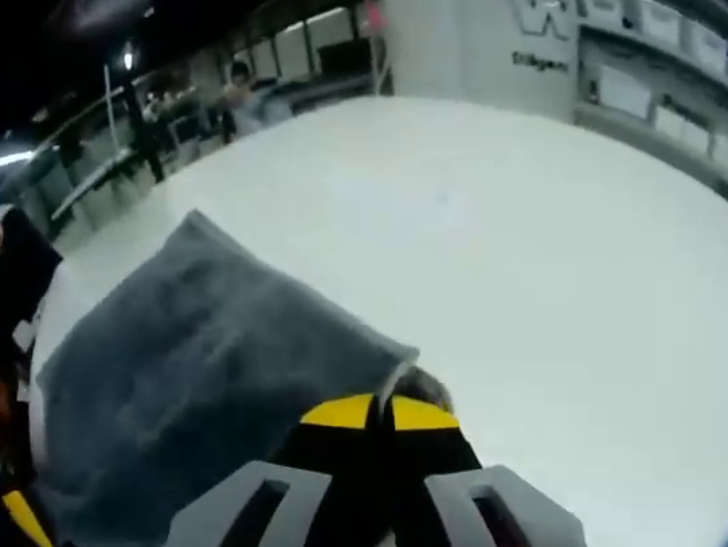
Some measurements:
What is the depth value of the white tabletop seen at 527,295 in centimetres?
18.4
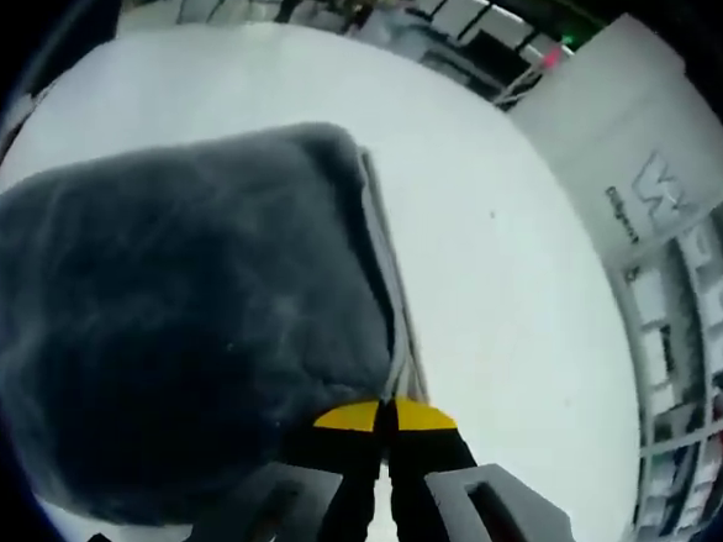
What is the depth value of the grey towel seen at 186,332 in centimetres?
10.0
